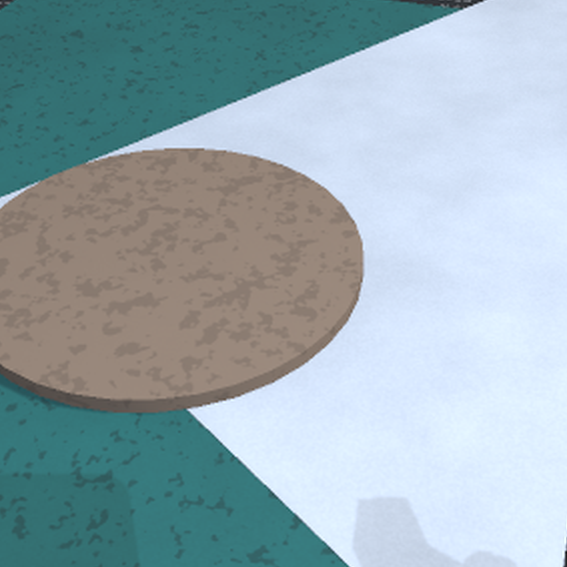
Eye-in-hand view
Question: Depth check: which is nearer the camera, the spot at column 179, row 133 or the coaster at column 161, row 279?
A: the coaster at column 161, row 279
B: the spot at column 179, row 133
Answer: A

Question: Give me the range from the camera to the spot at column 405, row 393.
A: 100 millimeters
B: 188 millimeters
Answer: B

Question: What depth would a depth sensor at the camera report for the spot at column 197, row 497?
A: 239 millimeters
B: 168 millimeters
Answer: B

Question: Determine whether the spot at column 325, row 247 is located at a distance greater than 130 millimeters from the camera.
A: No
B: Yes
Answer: B

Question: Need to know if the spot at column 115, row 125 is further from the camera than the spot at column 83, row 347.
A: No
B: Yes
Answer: B

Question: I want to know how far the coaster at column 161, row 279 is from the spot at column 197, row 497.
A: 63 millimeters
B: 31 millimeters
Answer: A

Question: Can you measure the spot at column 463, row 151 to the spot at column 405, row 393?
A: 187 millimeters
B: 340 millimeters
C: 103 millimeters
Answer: C

